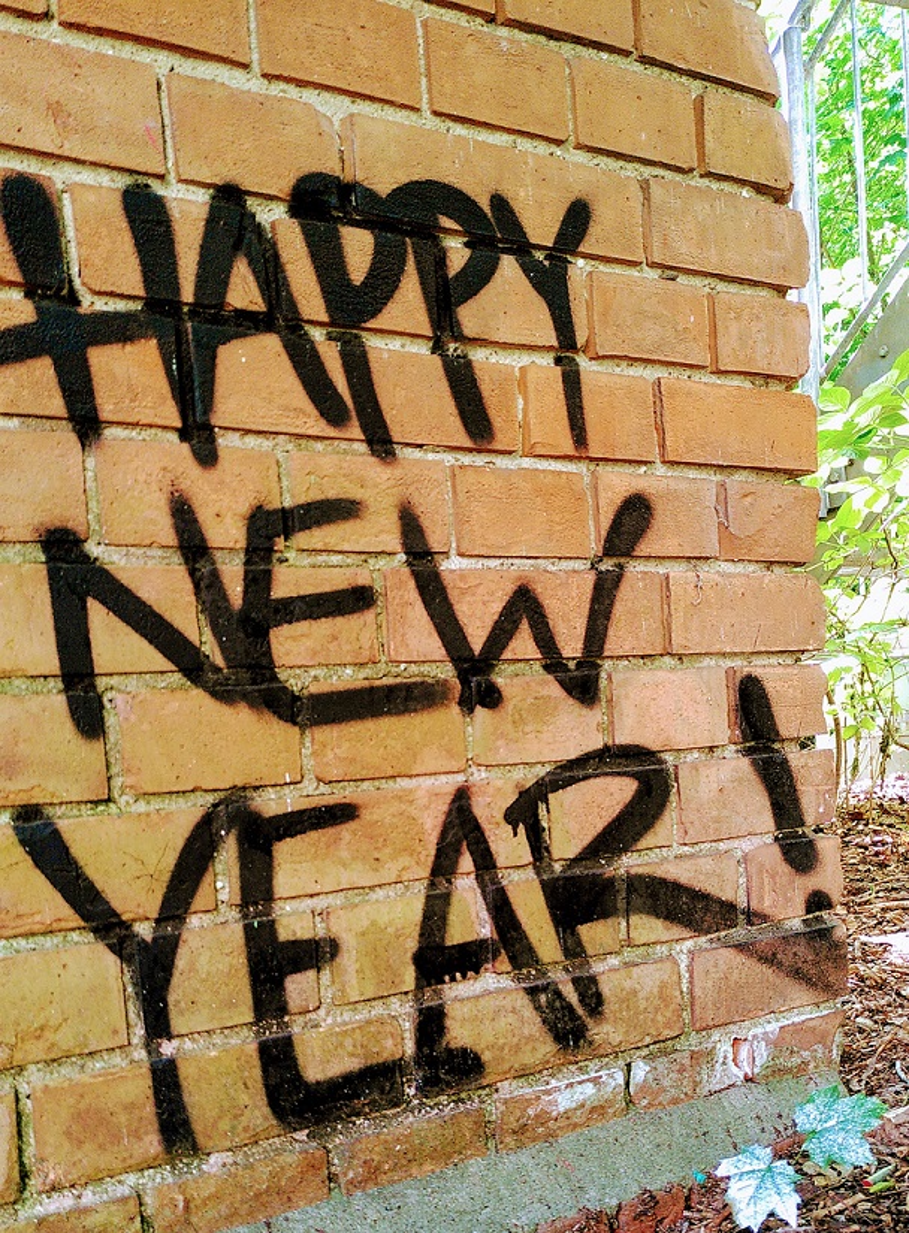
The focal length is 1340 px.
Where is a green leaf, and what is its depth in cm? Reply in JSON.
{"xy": [839, 1126], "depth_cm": 94.7}
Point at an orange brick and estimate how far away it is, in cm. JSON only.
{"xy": [506, 177], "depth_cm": 90.9}
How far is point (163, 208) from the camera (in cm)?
81.4
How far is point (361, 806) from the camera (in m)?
0.855
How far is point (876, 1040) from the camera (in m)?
1.063
